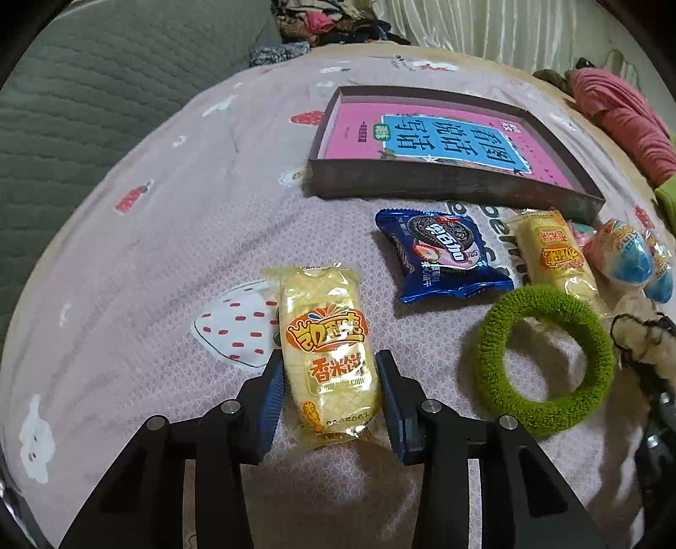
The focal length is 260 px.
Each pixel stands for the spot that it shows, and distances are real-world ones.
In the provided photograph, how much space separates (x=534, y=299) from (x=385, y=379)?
0.082 metres

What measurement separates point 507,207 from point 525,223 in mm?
52

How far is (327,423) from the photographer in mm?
93

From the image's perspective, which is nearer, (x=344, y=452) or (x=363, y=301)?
(x=344, y=452)

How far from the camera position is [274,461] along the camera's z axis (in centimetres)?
9.8

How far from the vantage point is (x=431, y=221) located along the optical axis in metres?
0.154

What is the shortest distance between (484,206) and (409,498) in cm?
21.4

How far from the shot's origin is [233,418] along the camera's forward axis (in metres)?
0.070

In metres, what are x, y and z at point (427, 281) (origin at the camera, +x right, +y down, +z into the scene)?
(0.049, -0.004, 0.132)

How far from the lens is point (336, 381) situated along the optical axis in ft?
0.331

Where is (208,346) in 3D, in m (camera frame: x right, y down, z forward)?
(-0.070, 0.032, 0.132)

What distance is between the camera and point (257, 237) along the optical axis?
17.7 centimetres

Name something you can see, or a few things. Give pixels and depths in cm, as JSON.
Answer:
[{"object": "pink bedspread", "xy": [148, 254], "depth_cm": 18.0}, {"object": "yellow rice cake packet", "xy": [328, 351], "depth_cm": 10.8}]

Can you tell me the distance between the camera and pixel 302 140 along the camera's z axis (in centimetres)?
26.2

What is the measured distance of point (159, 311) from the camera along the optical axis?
0.147 m

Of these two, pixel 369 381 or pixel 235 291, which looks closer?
pixel 369 381

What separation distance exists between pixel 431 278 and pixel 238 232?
137 millimetres

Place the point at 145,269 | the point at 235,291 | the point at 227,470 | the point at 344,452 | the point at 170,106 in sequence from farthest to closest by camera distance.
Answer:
the point at 170,106 > the point at 145,269 > the point at 235,291 > the point at 344,452 > the point at 227,470
